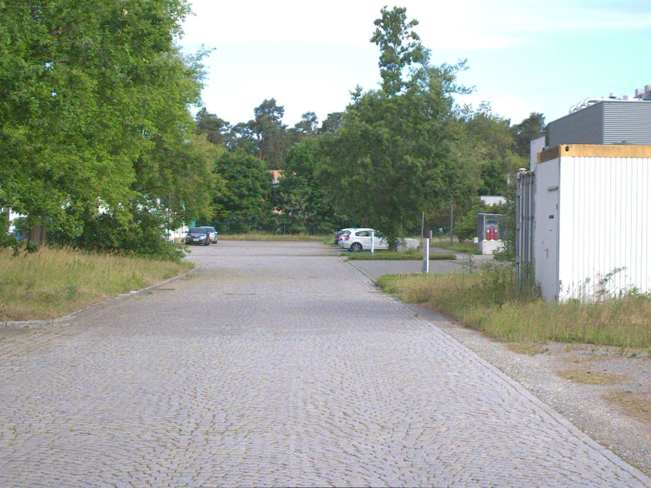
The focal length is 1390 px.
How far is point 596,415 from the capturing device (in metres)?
11.6

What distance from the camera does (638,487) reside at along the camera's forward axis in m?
8.36

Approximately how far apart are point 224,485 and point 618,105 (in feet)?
239

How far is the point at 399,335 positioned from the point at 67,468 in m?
11.5

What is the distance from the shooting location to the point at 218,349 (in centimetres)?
1795

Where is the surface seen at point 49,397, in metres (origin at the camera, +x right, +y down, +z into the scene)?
(-2.52, 1.39, 12.72)

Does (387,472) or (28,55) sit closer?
(387,472)

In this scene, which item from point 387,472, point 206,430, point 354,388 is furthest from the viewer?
point 354,388

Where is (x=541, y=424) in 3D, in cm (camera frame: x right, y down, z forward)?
(171, 142, 1103)

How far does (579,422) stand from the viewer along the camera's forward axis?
1118 centimetres

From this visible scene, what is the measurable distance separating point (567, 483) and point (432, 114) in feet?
224

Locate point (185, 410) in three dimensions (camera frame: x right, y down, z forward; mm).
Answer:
(-1170, 1384, 11656)

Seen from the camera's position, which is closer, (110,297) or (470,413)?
(470,413)

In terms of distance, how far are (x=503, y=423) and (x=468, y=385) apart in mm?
2775

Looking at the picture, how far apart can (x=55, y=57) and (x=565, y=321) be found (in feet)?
29.2

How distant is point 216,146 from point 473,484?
1615 inches

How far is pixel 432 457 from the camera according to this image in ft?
30.7

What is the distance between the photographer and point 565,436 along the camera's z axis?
1038cm

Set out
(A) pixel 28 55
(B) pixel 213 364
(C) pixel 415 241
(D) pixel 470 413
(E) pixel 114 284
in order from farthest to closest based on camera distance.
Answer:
(C) pixel 415 241 → (E) pixel 114 284 → (A) pixel 28 55 → (B) pixel 213 364 → (D) pixel 470 413

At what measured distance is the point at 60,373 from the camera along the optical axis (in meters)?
14.9

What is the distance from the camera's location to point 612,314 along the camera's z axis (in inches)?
772

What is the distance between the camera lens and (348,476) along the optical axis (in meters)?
8.66

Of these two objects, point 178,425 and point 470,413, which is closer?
point 178,425
